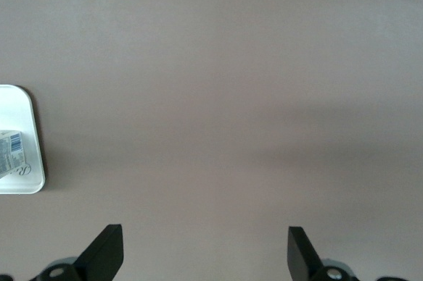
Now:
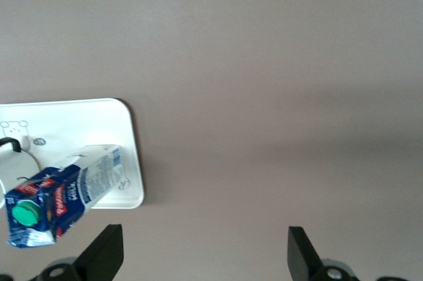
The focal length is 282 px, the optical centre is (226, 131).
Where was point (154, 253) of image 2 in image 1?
[55, 238]
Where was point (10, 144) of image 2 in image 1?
out of view
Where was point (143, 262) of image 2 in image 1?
[44, 248]
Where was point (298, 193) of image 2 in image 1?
[190, 180]
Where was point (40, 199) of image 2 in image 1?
out of view
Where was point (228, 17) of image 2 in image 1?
[124, 19]
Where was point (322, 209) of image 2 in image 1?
[211, 194]
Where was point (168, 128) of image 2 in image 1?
[69, 117]
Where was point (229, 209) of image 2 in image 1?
[128, 194]
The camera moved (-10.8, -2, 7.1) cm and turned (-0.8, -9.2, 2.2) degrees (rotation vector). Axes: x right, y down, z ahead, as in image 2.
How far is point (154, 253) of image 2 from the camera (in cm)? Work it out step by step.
In image 1: (55, 238)
Lens distortion: small
With the camera's turn undone = (55, 238) rotated by (0.8, 9.2, -2.2) degrees = (116, 231)
Disparity in x = 116 - 154 = -38 px
Pixels from centre = 116 - 226 = -110 px
Depth = (focal length × move right - pixels from centre × move ahead) / disparity = (282 × (-10.8) - (-110) × 7.1) / (-38) = (-3045.6 - (-781)) / (-38) = -2264.6 / (-38) = 59.6 cm
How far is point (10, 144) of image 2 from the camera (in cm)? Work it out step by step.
In image 1: out of view, so can't triangulate
Depth by eye ≈ 53.9 cm
